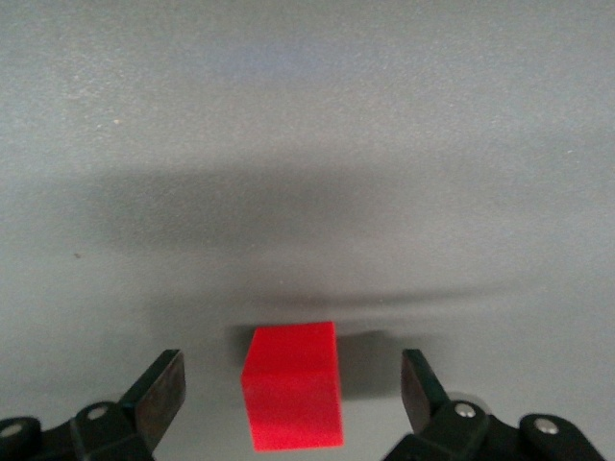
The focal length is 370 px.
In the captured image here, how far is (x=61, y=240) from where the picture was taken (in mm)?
157

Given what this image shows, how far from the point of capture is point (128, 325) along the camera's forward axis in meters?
0.17

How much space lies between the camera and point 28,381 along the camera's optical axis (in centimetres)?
17.7

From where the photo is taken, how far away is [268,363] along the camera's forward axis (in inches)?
5.51

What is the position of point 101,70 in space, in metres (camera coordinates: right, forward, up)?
(-0.078, 0.138, 0.061)

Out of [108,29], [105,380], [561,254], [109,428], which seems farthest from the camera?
[105,380]

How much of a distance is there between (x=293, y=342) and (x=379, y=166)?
0.259ft

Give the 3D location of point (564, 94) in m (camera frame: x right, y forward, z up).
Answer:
(0.095, 0.138, 0.052)

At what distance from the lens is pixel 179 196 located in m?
0.15

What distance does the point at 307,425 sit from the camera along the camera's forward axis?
0.453 feet

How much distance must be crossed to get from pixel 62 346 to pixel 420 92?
0.19 meters

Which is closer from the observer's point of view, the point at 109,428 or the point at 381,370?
the point at 109,428

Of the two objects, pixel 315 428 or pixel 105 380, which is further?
pixel 105 380

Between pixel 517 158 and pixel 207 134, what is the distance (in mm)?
122

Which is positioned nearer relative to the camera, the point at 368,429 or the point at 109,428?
the point at 109,428

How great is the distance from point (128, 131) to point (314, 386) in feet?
0.39

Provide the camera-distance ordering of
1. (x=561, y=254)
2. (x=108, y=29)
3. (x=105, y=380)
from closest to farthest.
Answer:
(x=108, y=29) → (x=561, y=254) → (x=105, y=380)

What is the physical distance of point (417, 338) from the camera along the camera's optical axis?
16.6cm

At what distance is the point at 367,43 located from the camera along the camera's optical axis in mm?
134

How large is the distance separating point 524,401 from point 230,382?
14.0cm

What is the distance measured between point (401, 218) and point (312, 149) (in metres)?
0.04

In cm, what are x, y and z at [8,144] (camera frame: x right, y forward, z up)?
(-12.0, 14.6, 3.5)

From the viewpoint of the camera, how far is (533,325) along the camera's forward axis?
0.16 metres
